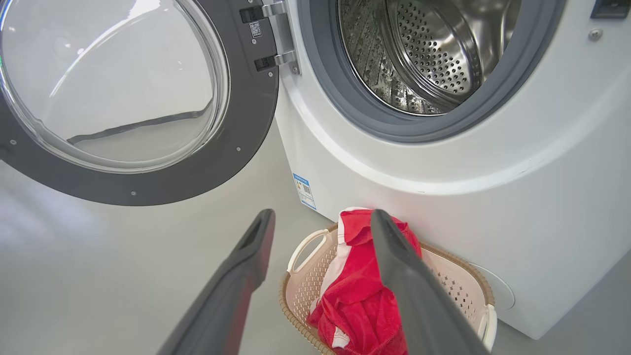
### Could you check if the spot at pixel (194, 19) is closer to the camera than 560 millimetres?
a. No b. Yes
b.

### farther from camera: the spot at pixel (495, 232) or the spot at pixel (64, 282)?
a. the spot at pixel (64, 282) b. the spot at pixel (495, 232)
a.

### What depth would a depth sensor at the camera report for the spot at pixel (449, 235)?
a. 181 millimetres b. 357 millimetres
b.

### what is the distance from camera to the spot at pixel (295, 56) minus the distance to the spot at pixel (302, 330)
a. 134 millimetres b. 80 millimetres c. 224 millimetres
b.

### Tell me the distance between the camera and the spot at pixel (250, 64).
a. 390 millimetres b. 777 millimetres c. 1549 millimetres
a.

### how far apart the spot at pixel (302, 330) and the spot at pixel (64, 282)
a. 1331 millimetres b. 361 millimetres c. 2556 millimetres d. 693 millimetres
d.

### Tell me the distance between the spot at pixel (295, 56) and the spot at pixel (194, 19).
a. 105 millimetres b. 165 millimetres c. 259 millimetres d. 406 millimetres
b.

